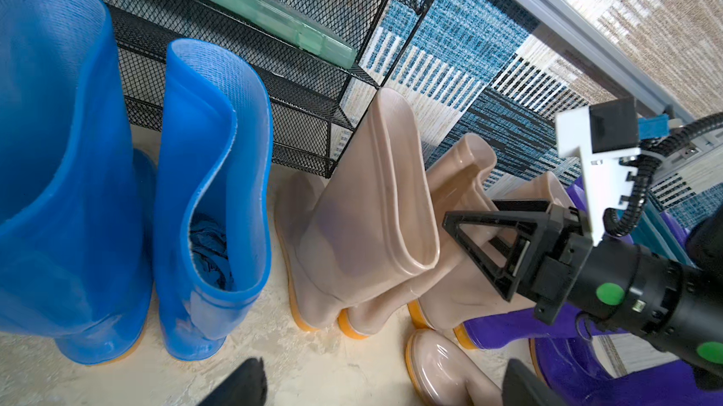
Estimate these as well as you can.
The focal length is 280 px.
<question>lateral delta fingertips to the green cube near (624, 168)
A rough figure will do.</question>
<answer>There isn't a green cube in this view.</answer>
<question>Tell me how far the end effector's fingertips are from the blue boots near (82, 166). A rough figure will do.</question>
<answer>Approximately 16 cm</answer>
